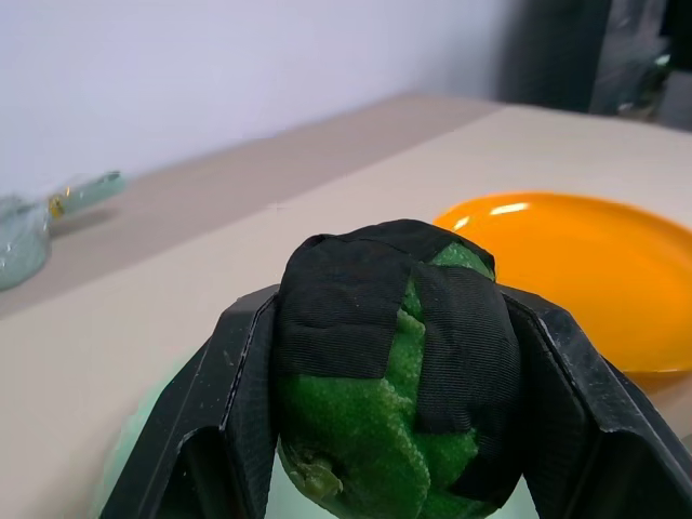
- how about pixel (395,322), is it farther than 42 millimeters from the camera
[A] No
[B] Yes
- [B]
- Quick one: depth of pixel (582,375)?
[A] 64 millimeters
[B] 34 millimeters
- [A]
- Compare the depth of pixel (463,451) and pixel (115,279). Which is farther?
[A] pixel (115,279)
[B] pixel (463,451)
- [A]
